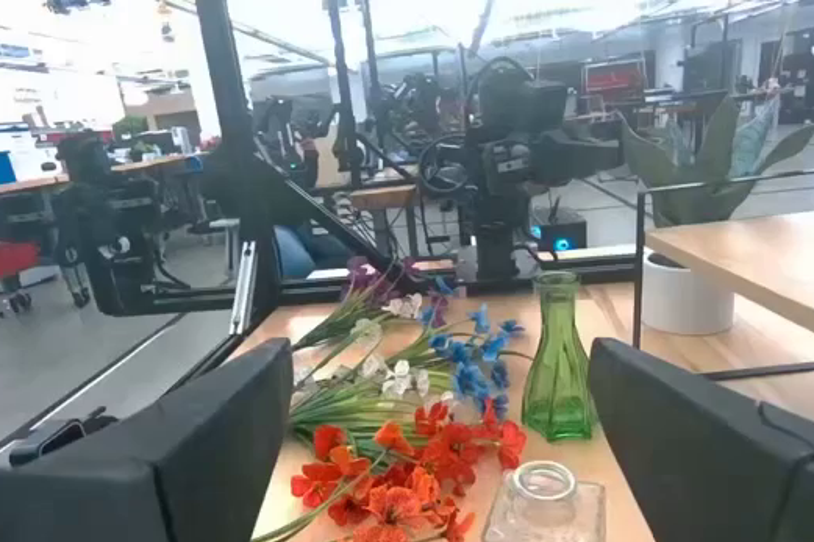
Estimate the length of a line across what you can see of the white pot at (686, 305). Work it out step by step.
Actual size ≈ 9.7 cm
Edge pixels: (643, 287), (731, 323)
Apparent size = √((731 − 643)² + (323 − 287)²) = 95 px
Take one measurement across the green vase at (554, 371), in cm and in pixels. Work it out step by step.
Actual size ≈ 13.3 cm
Edge pixels: (546, 272), (560, 439)
Apparent size = √((560 − 546)² + (439 − 272)²) = 168 px
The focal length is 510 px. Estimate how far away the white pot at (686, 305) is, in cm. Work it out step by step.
Depth = focal length × actual size ÷ apparent size = 510 × 9.7 ÷ 95 = 52.1 cm
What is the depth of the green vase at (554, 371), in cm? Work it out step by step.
Depth = focal length × actual size ÷ apparent size = 510 × 13.3 ÷ 168 = 40.4 cm
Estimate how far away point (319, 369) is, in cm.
55.2
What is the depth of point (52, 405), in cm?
213.9
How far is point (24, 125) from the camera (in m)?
3.54
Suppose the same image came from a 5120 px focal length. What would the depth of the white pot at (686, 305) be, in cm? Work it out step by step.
Depth = focal length × actual size ÷ apparent size = 5120 × 9.7 ÷ 95 = 522.8 cm
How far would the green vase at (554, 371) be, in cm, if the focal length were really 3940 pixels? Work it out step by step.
Depth = focal length × actual size ÷ apparent size = 3940 × 13.3 ÷ 168 = 311.9 cm
